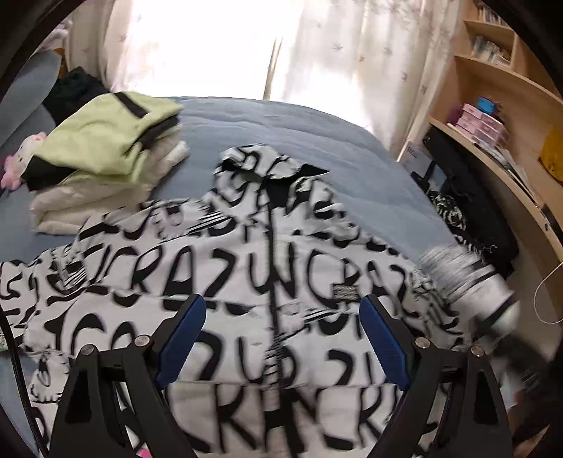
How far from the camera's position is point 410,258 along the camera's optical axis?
0.38m

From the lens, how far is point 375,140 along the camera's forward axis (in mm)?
861

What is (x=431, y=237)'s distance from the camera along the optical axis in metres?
0.46

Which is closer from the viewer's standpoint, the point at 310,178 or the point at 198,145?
the point at 310,178

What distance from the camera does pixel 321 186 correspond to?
15.90 inches

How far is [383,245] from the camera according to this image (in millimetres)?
381

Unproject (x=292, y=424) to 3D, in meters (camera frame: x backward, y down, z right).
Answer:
(-0.169, 0.198, 0.013)

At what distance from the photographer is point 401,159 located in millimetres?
1109

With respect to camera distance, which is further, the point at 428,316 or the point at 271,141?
the point at 271,141

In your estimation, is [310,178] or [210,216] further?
[310,178]

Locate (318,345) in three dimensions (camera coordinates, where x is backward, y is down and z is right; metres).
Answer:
(-0.243, 0.130, 0.047)

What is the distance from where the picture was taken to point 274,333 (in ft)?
0.80

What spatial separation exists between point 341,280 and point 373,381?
157 millimetres

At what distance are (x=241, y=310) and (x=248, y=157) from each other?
321 millimetres

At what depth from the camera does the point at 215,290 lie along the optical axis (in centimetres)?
26.1

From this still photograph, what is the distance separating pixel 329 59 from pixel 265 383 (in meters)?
1.23

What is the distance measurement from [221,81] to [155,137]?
34.47 inches

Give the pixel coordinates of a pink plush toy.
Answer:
(18, 159)
